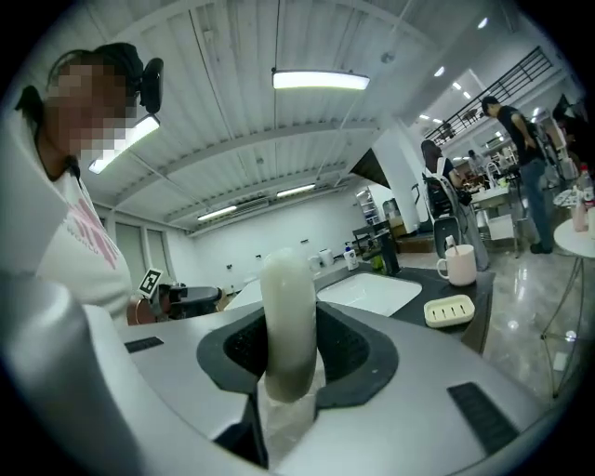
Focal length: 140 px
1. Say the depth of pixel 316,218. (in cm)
509.7
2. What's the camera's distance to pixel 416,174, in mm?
1883
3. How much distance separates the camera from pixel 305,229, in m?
5.017
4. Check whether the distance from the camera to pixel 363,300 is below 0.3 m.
No.
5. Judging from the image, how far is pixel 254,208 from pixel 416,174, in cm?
426.9
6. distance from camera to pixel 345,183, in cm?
485.9
